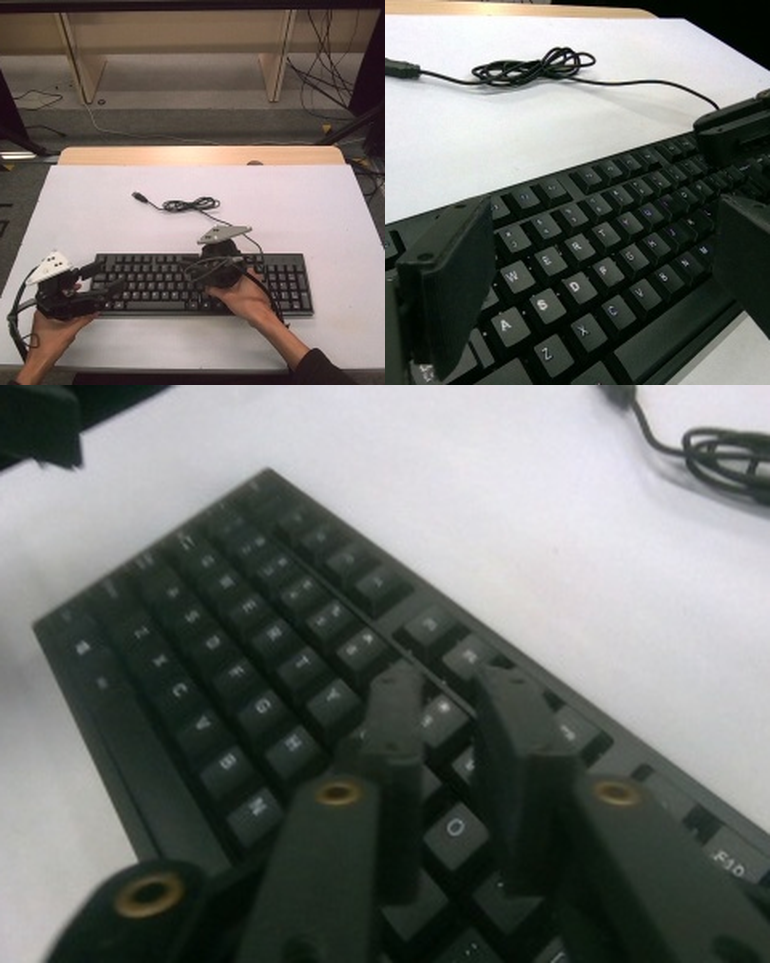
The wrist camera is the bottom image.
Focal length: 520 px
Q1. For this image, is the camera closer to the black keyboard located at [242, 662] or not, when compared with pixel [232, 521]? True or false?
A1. true

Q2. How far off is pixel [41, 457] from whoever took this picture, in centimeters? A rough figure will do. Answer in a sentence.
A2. Pixel [41, 457] lies at roughly 18 cm from the camera.

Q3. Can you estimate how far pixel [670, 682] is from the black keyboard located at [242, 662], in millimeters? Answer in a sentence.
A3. Measured in 3D, the distance from the black keyboard located at [242, 662] to pixel [670, 682] is 144 mm.

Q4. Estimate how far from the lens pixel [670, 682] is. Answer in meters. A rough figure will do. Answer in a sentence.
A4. Along the camera's viewing axis, pixel [670, 682] is 0.17 m out.

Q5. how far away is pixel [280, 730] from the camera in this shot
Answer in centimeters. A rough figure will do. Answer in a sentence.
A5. Pixel [280, 730] has a depth from the camera of 16 cm.

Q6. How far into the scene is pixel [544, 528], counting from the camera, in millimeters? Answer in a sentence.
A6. The camera sees pixel [544, 528] at a depth of 220 mm.

